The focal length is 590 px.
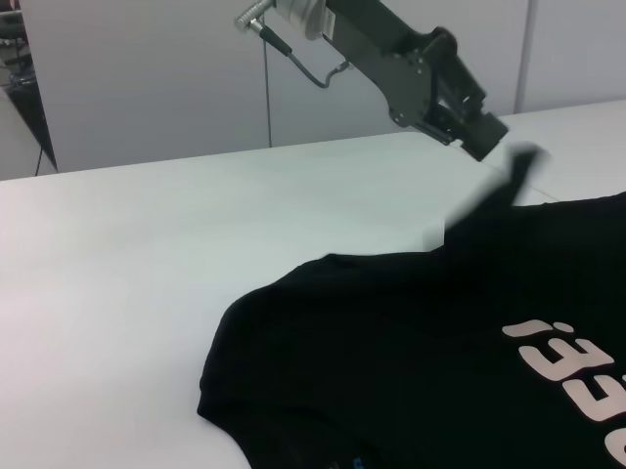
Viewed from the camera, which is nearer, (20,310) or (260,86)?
(20,310)

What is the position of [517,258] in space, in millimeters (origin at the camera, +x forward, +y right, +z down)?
(489, 163, 18)

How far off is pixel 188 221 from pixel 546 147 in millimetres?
479

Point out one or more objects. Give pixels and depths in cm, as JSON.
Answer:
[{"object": "shirt", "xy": [411, 331], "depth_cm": 41.2}]

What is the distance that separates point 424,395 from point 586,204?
1.119ft

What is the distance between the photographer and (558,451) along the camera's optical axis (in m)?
0.32

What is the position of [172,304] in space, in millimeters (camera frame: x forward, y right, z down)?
(461, -114, 53)

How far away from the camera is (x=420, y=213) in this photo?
60.2cm

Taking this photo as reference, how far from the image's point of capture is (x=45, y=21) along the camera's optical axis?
811mm

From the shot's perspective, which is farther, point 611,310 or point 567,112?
point 567,112

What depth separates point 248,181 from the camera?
696 millimetres

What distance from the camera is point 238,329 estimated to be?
417mm

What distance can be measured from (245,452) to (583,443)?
7.16 inches

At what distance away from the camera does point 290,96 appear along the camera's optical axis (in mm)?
864

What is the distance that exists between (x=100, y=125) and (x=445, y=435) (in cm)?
73.4

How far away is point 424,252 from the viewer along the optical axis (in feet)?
1.65

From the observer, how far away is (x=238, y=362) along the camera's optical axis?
387 mm
